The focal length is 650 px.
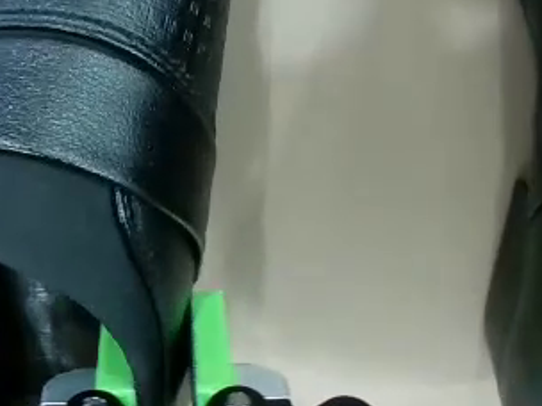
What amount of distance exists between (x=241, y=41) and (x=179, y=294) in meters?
0.085

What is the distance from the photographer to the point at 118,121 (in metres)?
0.112

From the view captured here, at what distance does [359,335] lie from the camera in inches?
8.63

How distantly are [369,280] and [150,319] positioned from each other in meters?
0.110

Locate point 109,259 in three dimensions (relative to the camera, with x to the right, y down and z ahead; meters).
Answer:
(-0.028, 0.010, 0.109)

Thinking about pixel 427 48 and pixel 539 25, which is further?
pixel 427 48

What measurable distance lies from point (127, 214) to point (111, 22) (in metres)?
0.036

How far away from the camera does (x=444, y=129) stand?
19.1 centimetres

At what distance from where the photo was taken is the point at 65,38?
111 mm

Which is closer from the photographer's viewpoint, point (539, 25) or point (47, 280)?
point (47, 280)

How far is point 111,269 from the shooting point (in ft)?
0.358

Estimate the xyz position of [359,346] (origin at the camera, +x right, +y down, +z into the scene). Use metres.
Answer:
(0.031, 0.050, 0.221)

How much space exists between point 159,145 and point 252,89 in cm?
7.3

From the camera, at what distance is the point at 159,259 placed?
11.8cm

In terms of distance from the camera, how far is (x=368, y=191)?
199 millimetres

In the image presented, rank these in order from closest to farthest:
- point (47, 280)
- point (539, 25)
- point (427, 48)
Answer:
point (47, 280) < point (539, 25) < point (427, 48)

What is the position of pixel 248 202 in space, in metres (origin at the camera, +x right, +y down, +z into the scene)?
(-0.007, 0.000, 0.200)

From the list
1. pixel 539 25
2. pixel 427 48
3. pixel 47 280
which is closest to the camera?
pixel 47 280

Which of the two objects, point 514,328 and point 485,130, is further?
point 485,130

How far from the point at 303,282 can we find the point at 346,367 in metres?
0.039

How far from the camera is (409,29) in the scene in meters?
0.180

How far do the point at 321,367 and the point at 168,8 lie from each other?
0.146 m

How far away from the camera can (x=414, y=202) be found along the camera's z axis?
200 mm
